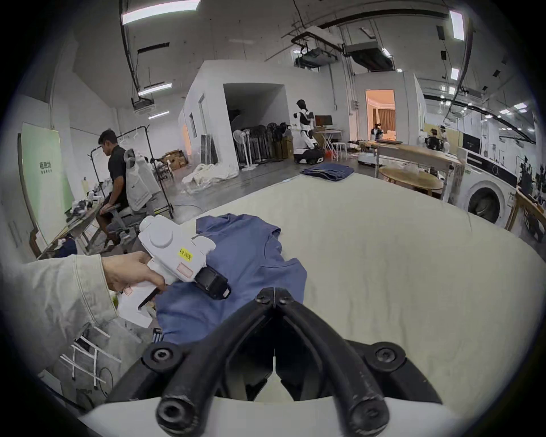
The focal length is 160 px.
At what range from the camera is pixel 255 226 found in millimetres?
527

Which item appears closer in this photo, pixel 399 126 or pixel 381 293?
pixel 381 293

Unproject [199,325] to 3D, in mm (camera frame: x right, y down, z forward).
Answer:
(-150, 219, 263)

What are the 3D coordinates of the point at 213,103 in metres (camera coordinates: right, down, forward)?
(-1.428, -2.780, 3.088)

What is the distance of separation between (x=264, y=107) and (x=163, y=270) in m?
6.108

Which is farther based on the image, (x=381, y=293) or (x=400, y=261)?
(x=400, y=261)

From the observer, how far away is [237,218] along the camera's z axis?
22.54 inches

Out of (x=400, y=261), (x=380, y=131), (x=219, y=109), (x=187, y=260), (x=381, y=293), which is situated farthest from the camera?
(x=219, y=109)

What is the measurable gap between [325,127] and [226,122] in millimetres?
3284

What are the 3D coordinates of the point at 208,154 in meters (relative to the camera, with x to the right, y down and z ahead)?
(-1.683, -1.669, 3.790)

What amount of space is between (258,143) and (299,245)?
467.3cm

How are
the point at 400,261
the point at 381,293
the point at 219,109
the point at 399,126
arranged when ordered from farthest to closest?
the point at 399,126
the point at 219,109
the point at 400,261
the point at 381,293

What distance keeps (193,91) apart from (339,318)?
19.240 feet

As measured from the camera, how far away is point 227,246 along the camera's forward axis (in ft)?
1.520

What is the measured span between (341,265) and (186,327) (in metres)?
0.379

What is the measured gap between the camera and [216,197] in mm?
2616

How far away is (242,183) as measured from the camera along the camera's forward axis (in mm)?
3092

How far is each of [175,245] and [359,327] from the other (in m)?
0.354

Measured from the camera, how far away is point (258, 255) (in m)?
0.425

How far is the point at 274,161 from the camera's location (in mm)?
4465

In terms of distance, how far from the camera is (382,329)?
209 millimetres

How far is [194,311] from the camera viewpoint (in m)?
0.284

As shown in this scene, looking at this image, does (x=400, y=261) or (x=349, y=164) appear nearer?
(x=400, y=261)
